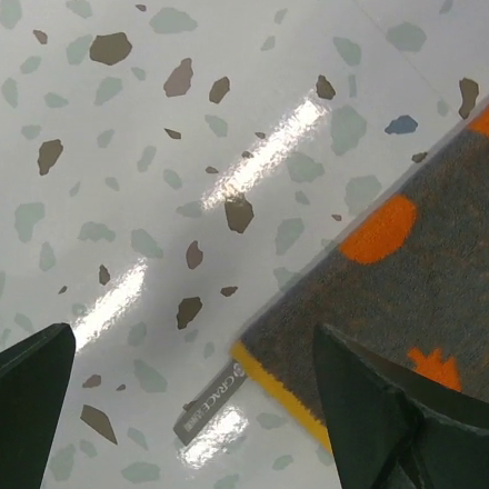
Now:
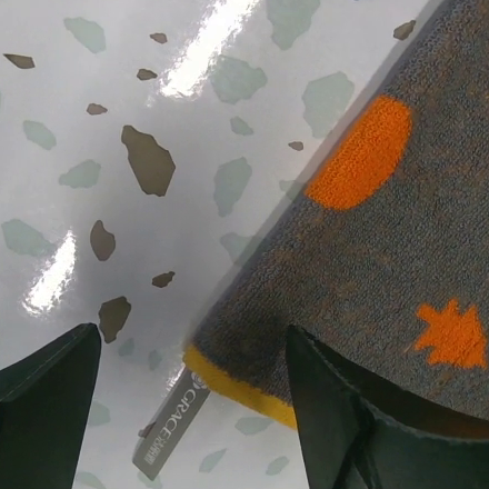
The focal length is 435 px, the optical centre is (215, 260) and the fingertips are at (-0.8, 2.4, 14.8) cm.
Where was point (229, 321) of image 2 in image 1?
[269, 327]
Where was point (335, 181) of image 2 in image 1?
[359, 243]
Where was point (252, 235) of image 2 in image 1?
[296, 272]
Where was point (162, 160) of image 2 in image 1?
[246, 210]
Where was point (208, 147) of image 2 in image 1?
[278, 207]
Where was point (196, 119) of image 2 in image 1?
[273, 188]
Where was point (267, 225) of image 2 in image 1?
[308, 267]
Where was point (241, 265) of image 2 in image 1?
[285, 291]
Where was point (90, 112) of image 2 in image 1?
[207, 171]
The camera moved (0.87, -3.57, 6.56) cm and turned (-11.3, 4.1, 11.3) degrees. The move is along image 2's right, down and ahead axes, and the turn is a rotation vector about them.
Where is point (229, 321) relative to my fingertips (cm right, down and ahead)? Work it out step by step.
In image 1: (269, 327)
Lens distortion: small
Without the rotation = (269, 327) rotated by (11.3, -4.1, -11.3) degrees = (241, 232)
Disparity in y = 232 − 321 = -89 px
Pixels from centre = 232 − 260 = -28 px
Depth = (focal length × move down − pixels from centre × move ahead) ÷ disparity = (435 × (-3.57) − (-28) × 6.56) ÷ (-89) = (-1552.95 − (-183.68)) ÷ (-89) = -1369.27 ÷ (-89) = 15.4 cm
Right of the camera = (x − centre x) × depth ÷ focal length = (229 − 215) × 15.4 ÷ 435 = 0.5 cm
Down from the camera = (y − centre y) × depth ÷ focal length = (321 − 260) × 15.4 ÷ 435 = 2.2 cm
From the fingertips = (right, down, depth) − fingertips = (0.5, 2.2, 15.4) − (-0.8, 2.4, 14.8) = (1.3, -0.2, 0.6) cm
Between the fingers? maybe
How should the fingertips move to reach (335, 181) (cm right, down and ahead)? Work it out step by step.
In image 1: (359, 243)
Lens distortion: small
Without the rotation = (359, 243) rotated by (11.3, -4.1, -11.3) degrees = (315, 131)
Disparity in y = 131 − 181 = -50 px
Pixels from centre = 131 − 260 = -129 px
Depth = (focal length × move down − pixels from centre × move ahead) ÷ disparity = (435 × (-3.57) − (-129) × 6.56) ÷ (-50) = (-1552.95 − (-846.24)) ÷ (-50) = -706.71 ÷ (-50) = 14.1 cm
Right of the camera = (x − centre x) × depth ÷ focal length = (335 − 215) × 14.1 ÷ 435 = 3.9 cm
Down from the camera = (y − centre y) × depth ÷ focal length = (181 − 260) × 14.1 ÷ 435 = -2.6 cm
From the fingertips = (right, down, depth) − fingertips = (3.9, -2.6, 14.1) − (-0.8, 2.4, 14.8) = (4.7, -5.0, -0.7) cm
Between the fingers? no
